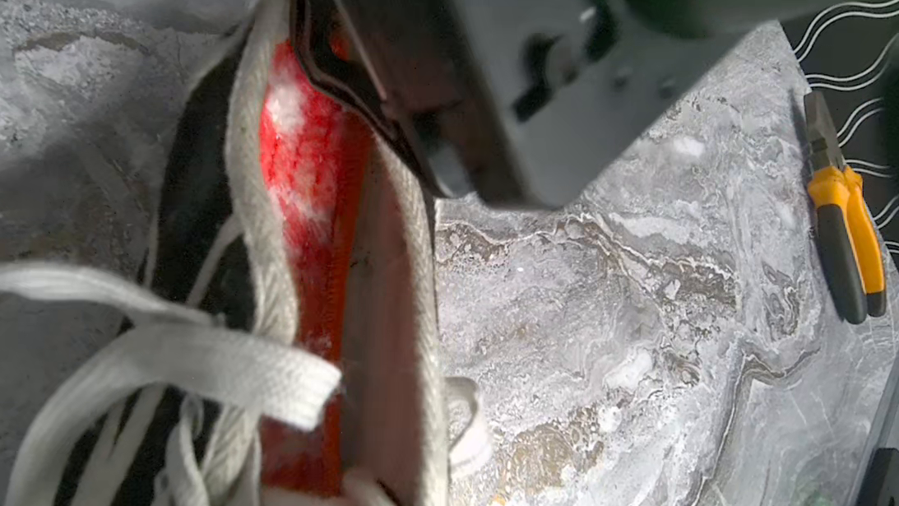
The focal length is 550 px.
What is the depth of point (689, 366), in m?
0.30
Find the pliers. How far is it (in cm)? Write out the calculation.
Pixel: (844, 227)
Endpoints: (808, 92), (867, 315)
Size in the image = √((867 - 808)² + (315 - 92)²) = 231 px
Real size ≈ 16.5 cm
Depth = focal length × real size / size in the image = 550 × 16.5 / 231 = 39.3 cm
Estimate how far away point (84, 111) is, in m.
0.17
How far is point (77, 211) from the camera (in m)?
0.17
